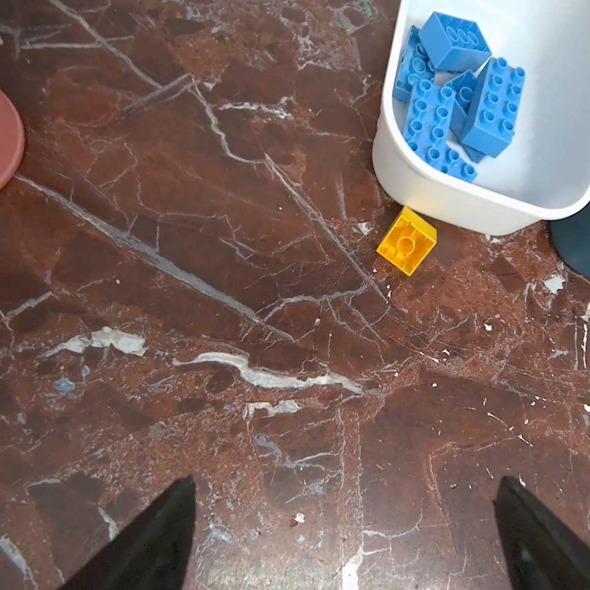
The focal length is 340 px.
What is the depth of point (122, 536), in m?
0.07
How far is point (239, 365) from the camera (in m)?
0.23
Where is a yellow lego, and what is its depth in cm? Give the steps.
Location: (409, 243)
Edges: (390, 228), (426, 255)
Size in pixels = √((426 - 390)² + (255 - 228)²) = 45 px
Physical size ≈ 3.3 cm
Depth = focal length · physical size / size in pixels = 340 · 3.3 / 45 = 24.9 cm
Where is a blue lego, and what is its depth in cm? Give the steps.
Location: (486, 134)
Edges: (478, 150), (511, 66)
Size in pixels = √((511 - 478)² + (150 - 66)²) = 90 px
Physical size ≈ 6.8 cm
Depth = focal length · physical size / size in pixels = 340 · 6.8 / 90 = 25.7 cm
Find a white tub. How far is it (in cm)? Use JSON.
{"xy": [537, 183], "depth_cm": 29.0}
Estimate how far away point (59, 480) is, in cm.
19.5
